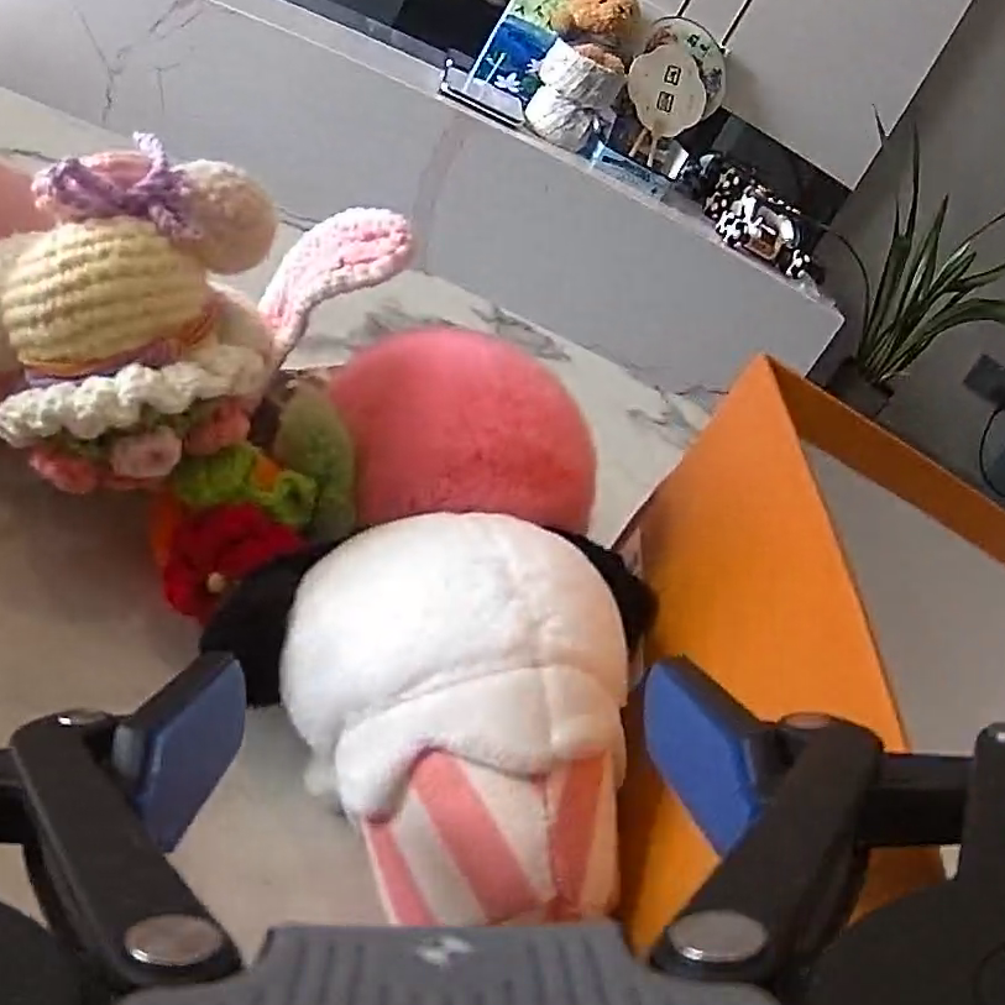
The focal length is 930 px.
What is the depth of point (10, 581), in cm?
21.7
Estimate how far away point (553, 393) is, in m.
0.247
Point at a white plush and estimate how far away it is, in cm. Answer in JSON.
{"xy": [467, 637], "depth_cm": 18.3}
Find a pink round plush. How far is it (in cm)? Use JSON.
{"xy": [454, 419], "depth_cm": 23.2}
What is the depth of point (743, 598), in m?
0.198
